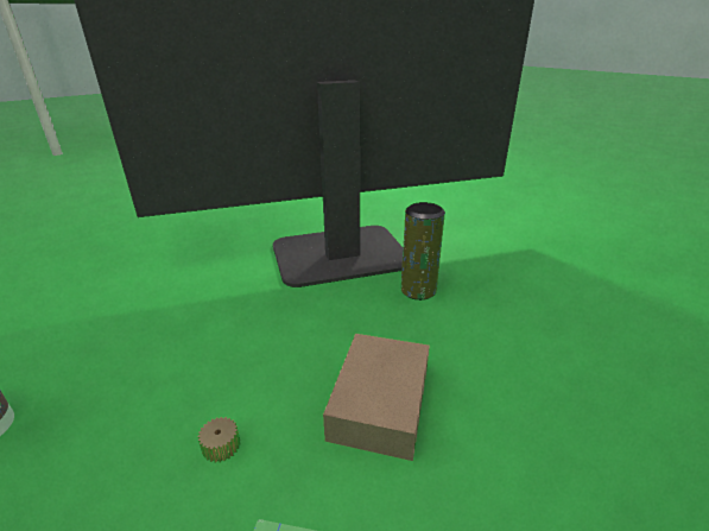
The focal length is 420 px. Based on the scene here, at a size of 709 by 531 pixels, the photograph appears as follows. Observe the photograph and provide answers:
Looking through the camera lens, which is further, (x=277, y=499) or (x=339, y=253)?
(x=339, y=253)

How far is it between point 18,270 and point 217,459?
0.567m

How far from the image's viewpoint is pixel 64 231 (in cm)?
83.3

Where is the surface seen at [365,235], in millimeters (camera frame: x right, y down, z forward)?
(20, -55, 778)

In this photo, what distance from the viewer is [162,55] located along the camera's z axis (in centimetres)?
51.9

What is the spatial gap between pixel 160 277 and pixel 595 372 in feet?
2.061

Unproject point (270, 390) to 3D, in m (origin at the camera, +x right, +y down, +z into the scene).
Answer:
(-0.093, 0.138, 0.461)

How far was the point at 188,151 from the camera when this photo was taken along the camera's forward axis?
580 mm

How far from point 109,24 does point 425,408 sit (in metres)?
0.566

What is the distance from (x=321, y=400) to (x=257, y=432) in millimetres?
73

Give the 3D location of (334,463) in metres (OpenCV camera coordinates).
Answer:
(-0.019, 0.182, 0.382)

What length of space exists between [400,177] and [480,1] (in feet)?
0.872

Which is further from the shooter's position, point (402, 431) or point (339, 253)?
point (339, 253)

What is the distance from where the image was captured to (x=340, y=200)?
65.1 centimetres

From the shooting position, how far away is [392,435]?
1.225 ft

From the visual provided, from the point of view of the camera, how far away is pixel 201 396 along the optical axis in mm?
454

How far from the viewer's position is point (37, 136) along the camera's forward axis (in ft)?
5.231

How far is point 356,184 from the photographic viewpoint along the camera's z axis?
64.7 centimetres

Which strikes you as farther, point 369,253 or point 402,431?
point 369,253

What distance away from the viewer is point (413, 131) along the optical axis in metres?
0.661

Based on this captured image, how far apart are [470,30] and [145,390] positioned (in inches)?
25.31
